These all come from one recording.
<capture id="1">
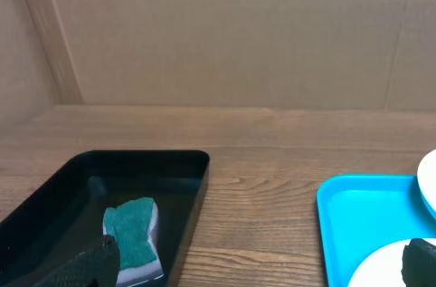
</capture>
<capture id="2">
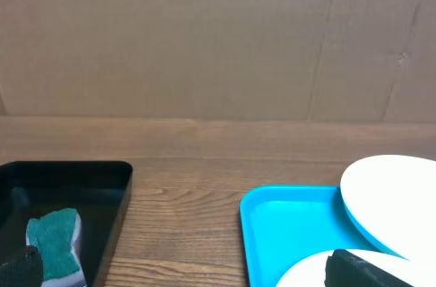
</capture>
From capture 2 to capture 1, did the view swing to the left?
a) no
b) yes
b
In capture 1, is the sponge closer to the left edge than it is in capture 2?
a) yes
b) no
b
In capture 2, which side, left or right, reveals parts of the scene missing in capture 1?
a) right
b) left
a
